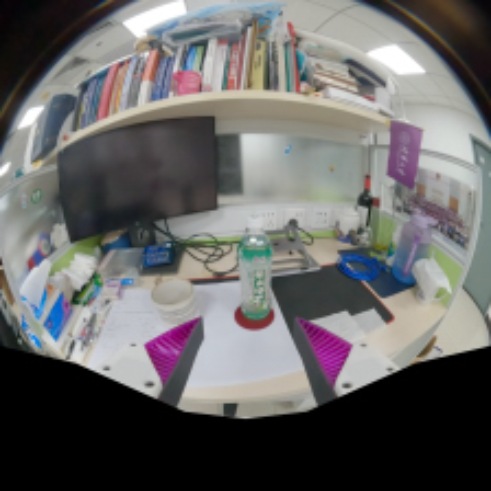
Suppose the photo fades out column by column, beginning on the right. Is the black monitor gone before the middle of the picture? no
Which way, right or left in the image, would the black monitor be shoved if the red disc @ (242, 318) were pushed straight into it? left
With equal real widths, which would appear narrower in the image: the black monitor or the bottle @ (255, 248)? the black monitor
If this scene were split into depth-ordered layers for compositing, would the layer for the black monitor sit below the layer for the bottle @ (255, 248)? yes
